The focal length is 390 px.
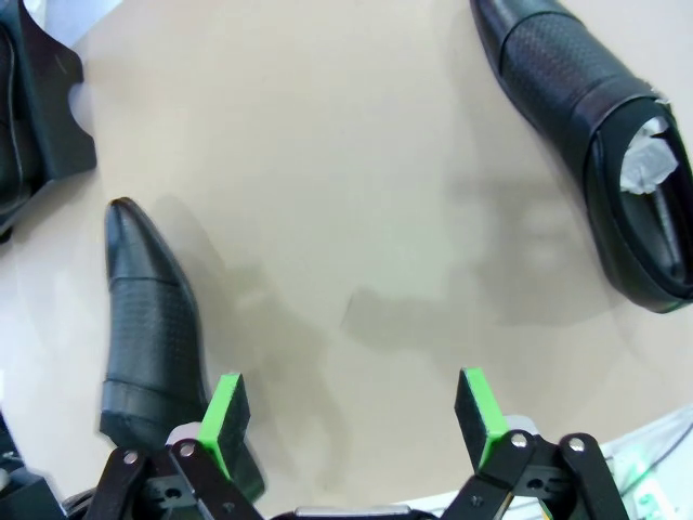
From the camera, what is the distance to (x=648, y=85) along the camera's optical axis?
16.2 centimetres

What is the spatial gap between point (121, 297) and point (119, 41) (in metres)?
0.300

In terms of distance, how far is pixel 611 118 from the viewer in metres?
0.163

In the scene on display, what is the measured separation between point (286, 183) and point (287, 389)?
17.0cm

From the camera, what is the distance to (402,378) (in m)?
0.295

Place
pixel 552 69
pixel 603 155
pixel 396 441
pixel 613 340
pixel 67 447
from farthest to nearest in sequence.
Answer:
1. pixel 67 447
2. pixel 396 441
3. pixel 613 340
4. pixel 552 69
5. pixel 603 155

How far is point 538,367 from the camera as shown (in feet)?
0.881

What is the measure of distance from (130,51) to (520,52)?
37.7 cm

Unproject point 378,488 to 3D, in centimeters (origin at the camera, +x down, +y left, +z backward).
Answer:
(19.3, -2.8, -30.9)

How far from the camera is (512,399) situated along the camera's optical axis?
0.275 m

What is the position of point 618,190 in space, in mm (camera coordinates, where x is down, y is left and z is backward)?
(-41, -141, -167)

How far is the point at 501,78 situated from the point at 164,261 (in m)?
0.279

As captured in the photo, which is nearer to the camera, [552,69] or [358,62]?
[552,69]

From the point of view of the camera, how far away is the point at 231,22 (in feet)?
0.988

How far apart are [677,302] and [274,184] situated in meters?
0.295

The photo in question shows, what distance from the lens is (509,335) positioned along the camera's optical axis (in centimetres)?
27.2

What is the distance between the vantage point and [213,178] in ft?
1.042

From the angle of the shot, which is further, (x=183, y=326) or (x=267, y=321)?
(x=267, y=321)

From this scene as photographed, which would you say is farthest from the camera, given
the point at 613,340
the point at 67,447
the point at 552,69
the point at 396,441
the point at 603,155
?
the point at 67,447

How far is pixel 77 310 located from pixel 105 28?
33.5 centimetres

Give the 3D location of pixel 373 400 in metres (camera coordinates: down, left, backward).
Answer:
(0.105, -0.021, -0.302)

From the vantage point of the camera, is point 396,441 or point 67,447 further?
point 67,447

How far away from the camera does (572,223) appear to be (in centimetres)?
25.4
